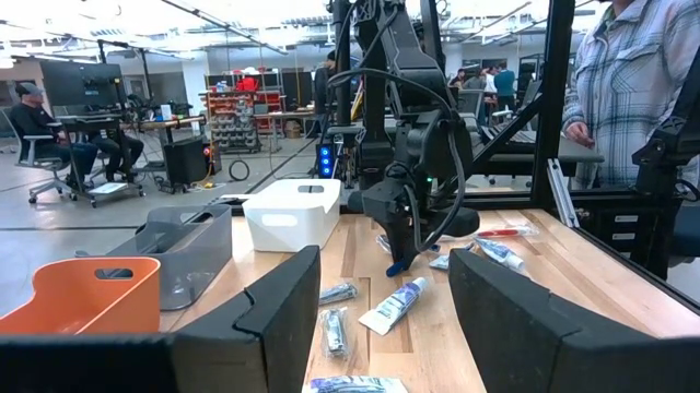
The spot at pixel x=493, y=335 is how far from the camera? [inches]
Approx. 3.1 in
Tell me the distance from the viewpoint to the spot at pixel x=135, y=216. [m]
Approx. 2.679 m
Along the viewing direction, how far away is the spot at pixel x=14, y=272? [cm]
Approx. 200.1 cm
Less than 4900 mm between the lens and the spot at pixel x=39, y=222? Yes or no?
Yes
